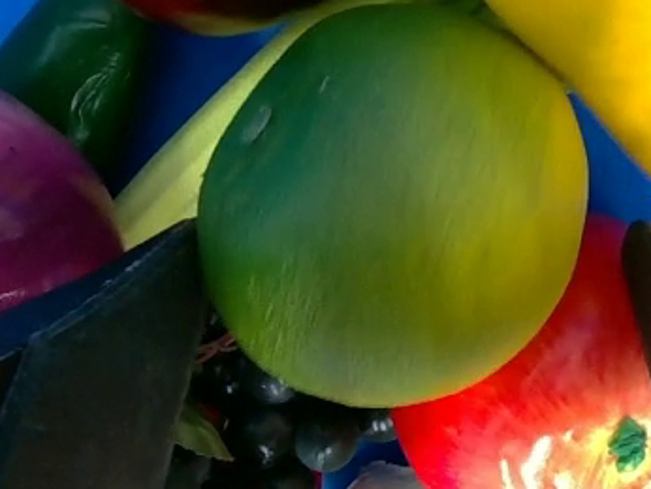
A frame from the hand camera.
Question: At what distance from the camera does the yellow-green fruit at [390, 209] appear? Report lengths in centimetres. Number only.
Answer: 11.1

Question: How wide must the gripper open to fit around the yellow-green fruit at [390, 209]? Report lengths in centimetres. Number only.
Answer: 6.3

